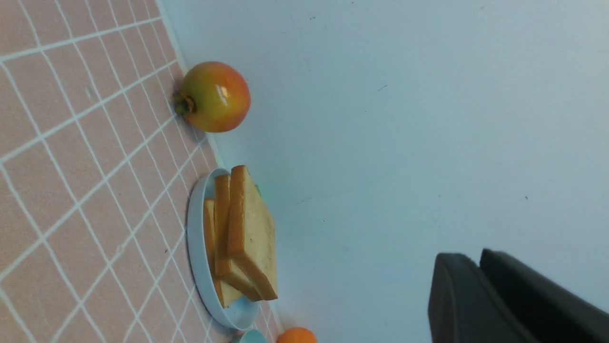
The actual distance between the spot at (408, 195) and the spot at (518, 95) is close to 188 mm.
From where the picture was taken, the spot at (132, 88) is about 442 mm away.
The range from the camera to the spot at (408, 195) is 600 mm.
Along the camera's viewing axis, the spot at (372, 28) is 527 mm out.
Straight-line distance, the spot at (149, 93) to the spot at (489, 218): 475 mm.
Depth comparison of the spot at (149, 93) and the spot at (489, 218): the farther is the spot at (489, 218).
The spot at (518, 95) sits 544 mm from the camera.
